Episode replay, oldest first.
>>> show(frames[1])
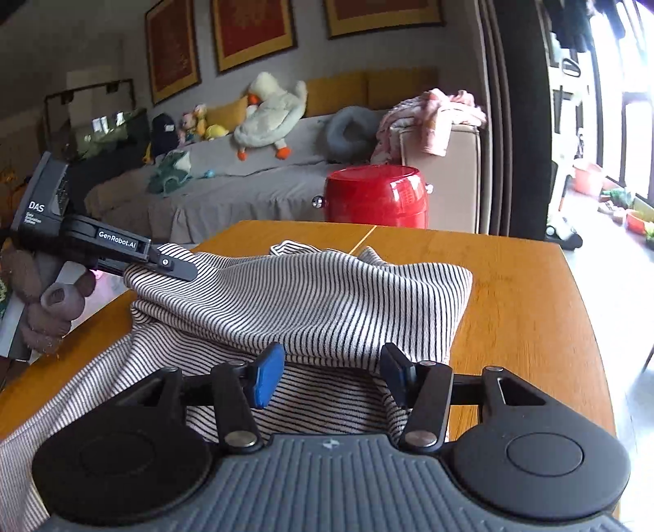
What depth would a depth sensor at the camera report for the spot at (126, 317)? 30.4 centimeters
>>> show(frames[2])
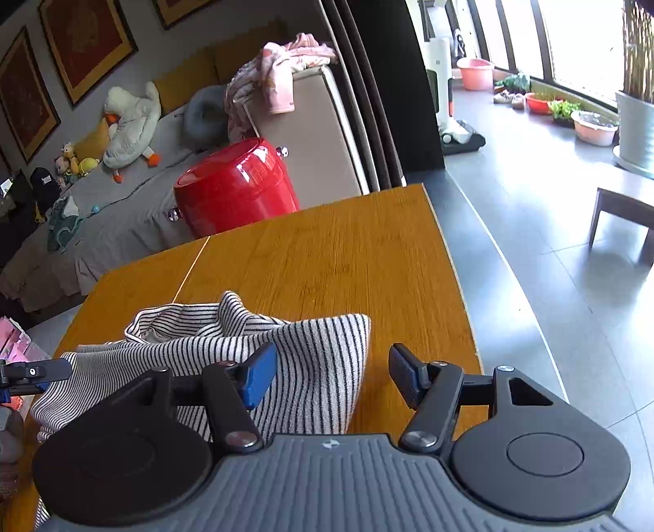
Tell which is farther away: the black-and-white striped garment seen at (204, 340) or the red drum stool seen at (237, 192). the red drum stool
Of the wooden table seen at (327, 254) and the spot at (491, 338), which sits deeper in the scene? the spot at (491, 338)
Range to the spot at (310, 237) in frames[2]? 29.4 centimeters
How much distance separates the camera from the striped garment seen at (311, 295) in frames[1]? 19.7 centimeters
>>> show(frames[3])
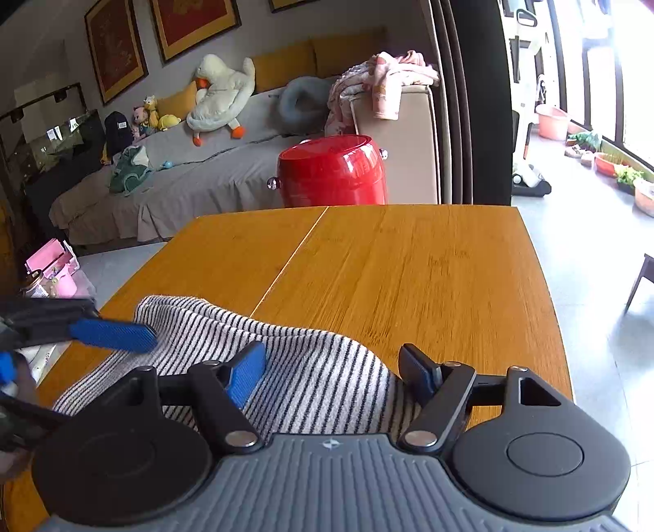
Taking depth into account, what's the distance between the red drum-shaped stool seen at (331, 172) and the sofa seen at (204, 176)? 82.5 centimeters
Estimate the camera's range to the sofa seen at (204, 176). 119.8 centimeters
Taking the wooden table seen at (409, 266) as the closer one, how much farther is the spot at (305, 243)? 7.7 centimeters
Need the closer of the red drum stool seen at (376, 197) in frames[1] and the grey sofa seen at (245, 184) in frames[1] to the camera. the red drum stool
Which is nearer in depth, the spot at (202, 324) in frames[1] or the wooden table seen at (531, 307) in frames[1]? the spot at (202, 324) in frames[1]
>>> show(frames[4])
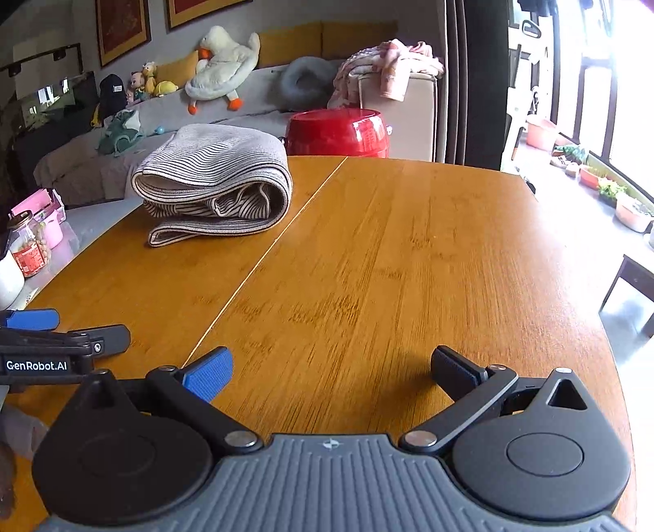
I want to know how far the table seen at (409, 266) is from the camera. 22.4 centimeters
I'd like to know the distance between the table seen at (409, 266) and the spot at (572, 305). 13.5 centimeters
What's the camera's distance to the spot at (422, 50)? 77.4 centimeters
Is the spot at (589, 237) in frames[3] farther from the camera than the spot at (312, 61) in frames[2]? yes
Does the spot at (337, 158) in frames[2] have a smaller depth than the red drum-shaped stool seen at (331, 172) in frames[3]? no
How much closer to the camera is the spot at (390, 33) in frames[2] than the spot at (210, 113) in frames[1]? 107.9 centimeters
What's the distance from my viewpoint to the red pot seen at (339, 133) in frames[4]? 62.3 centimeters
